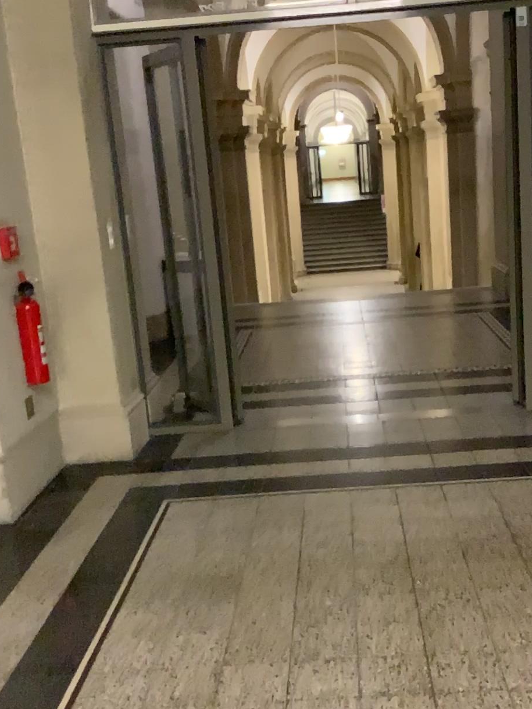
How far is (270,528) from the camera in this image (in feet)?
12.3

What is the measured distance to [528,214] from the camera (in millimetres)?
4848

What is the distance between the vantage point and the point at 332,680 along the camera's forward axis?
260 cm

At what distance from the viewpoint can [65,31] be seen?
4490 millimetres

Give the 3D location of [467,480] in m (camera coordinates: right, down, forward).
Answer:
(0.89, 0.56, 4.09)

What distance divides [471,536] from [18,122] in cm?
282

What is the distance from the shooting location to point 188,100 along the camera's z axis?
4.92 metres

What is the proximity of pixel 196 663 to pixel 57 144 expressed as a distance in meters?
2.77

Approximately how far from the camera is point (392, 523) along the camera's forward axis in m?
3.68

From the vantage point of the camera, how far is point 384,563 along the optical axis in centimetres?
333

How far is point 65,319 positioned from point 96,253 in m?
0.37

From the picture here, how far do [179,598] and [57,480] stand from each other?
5.41ft

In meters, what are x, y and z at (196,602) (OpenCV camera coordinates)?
(-0.23, 0.84, 3.16)

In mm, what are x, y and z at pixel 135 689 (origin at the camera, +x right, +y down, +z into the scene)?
(-368, 951, 2662)

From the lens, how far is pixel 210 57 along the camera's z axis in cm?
500

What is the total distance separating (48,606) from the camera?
10.7ft
